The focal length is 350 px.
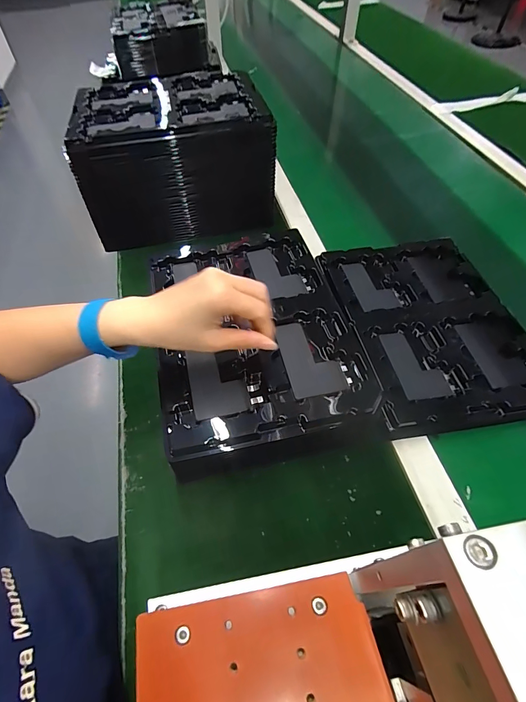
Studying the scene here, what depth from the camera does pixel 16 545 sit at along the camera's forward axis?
0.21 meters

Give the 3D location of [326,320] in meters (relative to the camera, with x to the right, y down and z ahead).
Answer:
(0.071, -0.033, 0.411)

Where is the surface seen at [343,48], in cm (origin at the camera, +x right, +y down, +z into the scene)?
(25.2, -96.8, 119.8)

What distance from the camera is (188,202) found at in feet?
1.87

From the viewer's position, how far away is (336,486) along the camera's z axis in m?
0.36

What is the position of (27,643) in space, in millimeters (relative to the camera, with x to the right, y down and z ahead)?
(-120, 149, 163)

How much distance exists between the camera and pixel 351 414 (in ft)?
1.09

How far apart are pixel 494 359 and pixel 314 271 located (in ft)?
0.80

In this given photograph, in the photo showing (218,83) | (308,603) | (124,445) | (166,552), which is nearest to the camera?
(308,603)

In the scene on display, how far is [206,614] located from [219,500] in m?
0.14

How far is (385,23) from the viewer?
4.166 ft

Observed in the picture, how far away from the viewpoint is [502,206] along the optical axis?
66.0 centimetres

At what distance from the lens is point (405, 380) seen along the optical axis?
41.6 cm

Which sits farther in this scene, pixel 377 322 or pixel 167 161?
pixel 167 161

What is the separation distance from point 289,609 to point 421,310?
0.39 metres

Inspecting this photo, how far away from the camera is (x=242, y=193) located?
0.58 metres

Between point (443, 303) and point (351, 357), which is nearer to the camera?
point (351, 357)

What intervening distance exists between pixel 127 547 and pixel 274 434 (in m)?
0.18

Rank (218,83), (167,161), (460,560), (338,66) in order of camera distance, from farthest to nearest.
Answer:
(338,66)
(218,83)
(167,161)
(460,560)

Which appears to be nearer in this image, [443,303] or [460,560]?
[460,560]

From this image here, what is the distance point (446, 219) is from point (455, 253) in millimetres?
173

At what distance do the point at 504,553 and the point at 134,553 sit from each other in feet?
1.04

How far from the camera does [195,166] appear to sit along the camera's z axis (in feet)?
1.74
